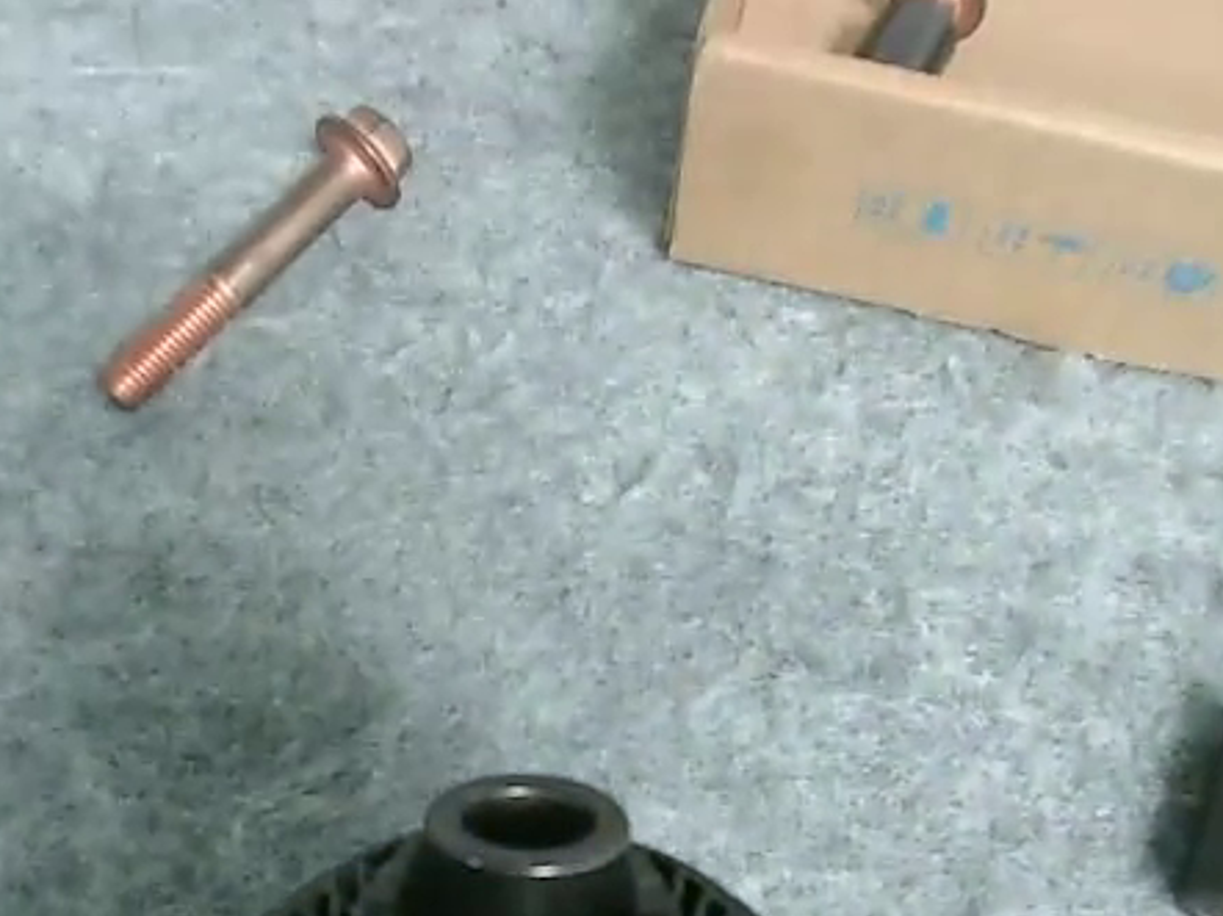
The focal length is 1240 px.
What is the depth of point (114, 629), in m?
0.213
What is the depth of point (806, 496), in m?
0.228
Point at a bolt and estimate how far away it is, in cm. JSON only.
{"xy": [363, 167], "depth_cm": 23.9}
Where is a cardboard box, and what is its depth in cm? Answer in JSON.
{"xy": [1163, 170], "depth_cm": 19.7}
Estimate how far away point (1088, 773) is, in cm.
20.9
